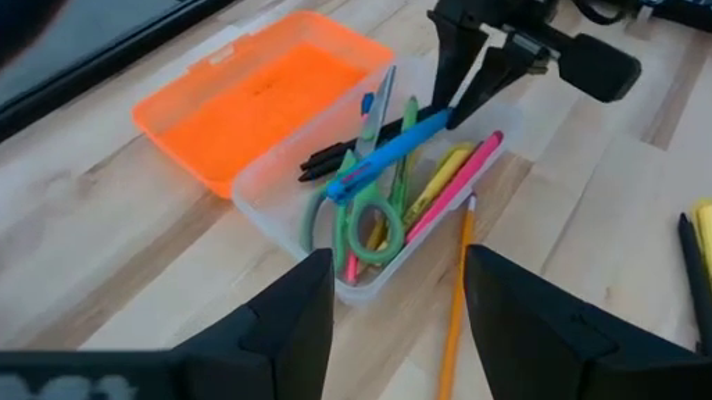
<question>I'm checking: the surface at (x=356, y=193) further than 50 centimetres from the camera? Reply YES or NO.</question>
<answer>NO</answer>
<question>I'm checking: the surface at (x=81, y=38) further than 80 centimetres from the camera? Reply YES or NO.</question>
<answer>YES</answer>
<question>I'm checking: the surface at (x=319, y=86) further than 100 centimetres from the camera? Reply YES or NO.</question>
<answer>NO</answer>
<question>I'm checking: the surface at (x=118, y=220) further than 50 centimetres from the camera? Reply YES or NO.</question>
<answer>NO</answer>
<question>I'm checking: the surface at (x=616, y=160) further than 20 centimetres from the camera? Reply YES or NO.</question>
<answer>YES</answer>
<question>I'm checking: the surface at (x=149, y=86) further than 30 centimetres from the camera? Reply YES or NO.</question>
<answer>YES</answer>
